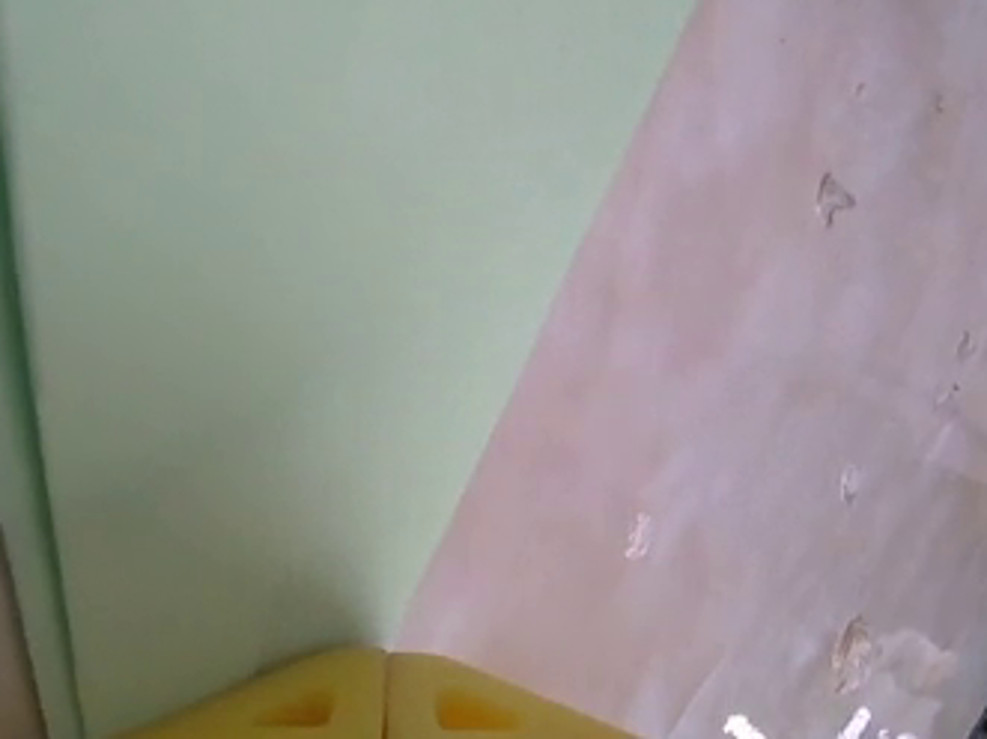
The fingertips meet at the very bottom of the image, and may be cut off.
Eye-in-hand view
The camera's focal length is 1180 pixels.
what's the in-plane offset to the sheet at (x=338, y=96) from the tool tip's line
[A] left 0.1 inches, down 1.9 inches [B] left 0.1 inches, up 1.9 inches
=> B
Camera-to-sheet at (x=338, y=96) range?
[A] 1.6 inches [B] 5.6 inches [C] 3.0 inches [D] 10.3 inches
=> C
